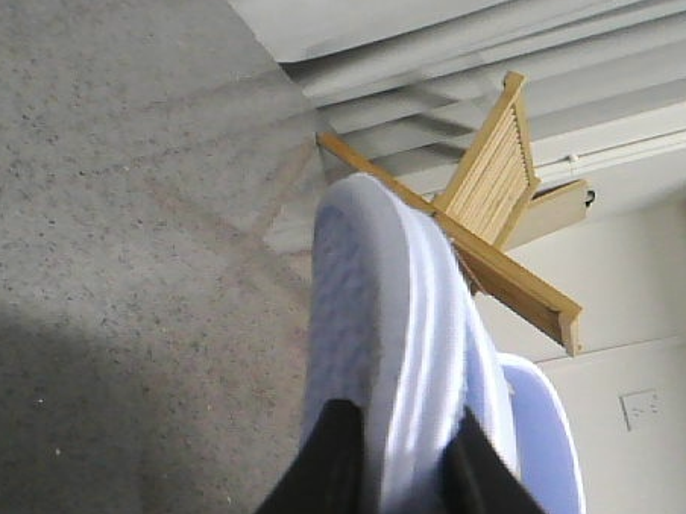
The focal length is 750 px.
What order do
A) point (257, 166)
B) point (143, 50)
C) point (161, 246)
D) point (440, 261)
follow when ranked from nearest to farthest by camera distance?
point (440, 261) < point (161, 246) < point (143, 50) < point (257, 166)

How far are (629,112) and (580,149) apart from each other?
0.415ft

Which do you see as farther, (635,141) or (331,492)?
(635,141)

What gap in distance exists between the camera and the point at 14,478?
0.346 meters

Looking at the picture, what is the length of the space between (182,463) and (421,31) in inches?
25.09

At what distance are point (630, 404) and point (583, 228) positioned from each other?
437 mm

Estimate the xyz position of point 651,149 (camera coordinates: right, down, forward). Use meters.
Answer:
(0.578, -0.202, 1.365)

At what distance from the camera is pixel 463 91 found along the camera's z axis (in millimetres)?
1080

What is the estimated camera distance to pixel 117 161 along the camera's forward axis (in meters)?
0.492

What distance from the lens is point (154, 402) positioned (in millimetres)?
470

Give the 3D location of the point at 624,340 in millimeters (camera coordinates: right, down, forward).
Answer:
(675, 200, 1758)

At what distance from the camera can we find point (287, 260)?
76.9 cm

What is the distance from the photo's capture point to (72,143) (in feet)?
1.471

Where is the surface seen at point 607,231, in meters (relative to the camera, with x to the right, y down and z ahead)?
(0.656, -0.064, 1.813)

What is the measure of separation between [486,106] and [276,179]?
1.534 ft

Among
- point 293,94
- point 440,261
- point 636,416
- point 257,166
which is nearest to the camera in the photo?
point 440,261

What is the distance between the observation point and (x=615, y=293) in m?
1.783

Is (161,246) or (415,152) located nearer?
(161,246)

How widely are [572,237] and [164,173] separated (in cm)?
146.1

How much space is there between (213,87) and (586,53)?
58.3 centimetres

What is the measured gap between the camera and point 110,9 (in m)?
0.528

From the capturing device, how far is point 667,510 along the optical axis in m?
1.670
